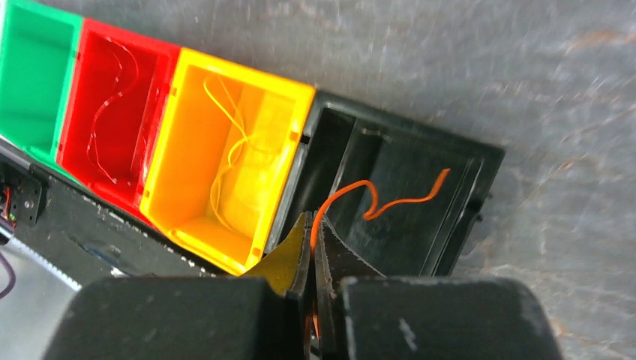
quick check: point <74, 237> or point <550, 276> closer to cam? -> Point <550, 276>
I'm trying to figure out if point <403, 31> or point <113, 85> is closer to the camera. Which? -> Point <403, 31>
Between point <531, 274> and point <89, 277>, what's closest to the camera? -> Point <531, 274>
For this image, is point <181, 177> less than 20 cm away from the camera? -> No
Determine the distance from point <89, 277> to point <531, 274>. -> 49.6 cm
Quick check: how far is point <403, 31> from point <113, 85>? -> 28.6 cm
